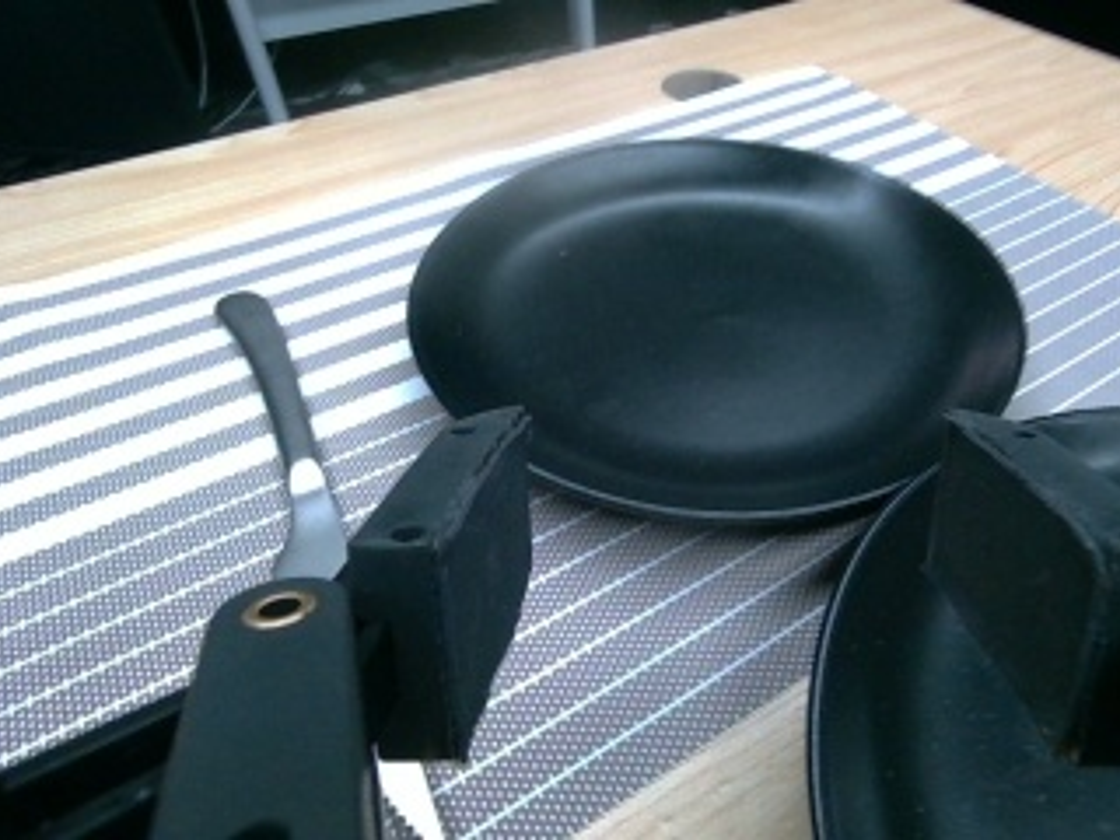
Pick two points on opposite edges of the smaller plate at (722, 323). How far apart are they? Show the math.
Real span ≈ 20.2 cm
Opposite edges: (411, 332), (1023, 332)
Apparent span = 1023 - 411 = 612 px
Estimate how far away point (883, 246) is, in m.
0.307
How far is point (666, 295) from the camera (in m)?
0.291
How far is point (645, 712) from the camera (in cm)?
18.9
